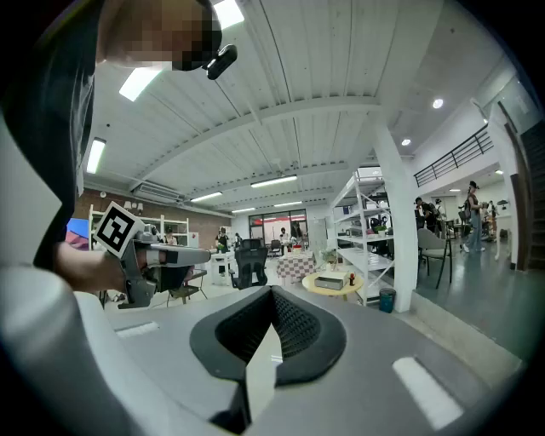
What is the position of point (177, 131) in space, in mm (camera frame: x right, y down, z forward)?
(-1486, -1432, 1514)

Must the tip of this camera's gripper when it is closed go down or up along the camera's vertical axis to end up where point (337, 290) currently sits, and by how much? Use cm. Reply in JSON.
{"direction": "down", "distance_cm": 51.4}

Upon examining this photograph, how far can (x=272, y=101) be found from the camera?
1326 millimetres

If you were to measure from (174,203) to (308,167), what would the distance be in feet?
14.985

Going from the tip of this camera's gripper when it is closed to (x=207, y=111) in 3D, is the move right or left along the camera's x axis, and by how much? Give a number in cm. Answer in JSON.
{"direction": "left", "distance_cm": 87.4}

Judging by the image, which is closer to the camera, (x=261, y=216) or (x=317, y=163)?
(x=317, y=163)

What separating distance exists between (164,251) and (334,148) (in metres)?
3.131

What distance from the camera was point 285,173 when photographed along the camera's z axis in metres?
3.300

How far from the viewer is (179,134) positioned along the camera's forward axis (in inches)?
62.78

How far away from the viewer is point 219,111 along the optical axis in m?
1.381

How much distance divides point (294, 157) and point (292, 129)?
0.862 m

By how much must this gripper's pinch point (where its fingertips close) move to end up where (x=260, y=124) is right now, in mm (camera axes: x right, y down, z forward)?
(-148, -1358, 1376)

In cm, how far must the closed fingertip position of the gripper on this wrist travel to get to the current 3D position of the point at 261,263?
197.2

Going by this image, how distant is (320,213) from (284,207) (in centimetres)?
152.1

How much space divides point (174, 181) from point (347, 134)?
433.6 cm

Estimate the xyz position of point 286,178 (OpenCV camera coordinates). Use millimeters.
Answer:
(352, -1038, 2955)

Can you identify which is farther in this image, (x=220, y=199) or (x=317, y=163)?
(x=220, y=199)

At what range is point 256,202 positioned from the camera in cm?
511.0

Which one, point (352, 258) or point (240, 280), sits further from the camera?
point (352, 258)

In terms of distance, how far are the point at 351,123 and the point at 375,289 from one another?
273.5cm

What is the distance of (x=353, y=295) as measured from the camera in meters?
1.906

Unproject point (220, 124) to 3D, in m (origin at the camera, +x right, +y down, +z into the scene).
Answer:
(-0.783, -1.482, 1.608)

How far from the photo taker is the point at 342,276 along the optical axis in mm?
1009

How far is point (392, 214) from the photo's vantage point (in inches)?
54.11

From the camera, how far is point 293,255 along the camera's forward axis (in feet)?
8.124

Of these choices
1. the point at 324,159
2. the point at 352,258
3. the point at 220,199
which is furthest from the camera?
the point at 220,199

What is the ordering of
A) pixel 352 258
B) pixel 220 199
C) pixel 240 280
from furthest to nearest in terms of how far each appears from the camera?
pixel 220 199 > pixel 352 258 > pixel 240 280
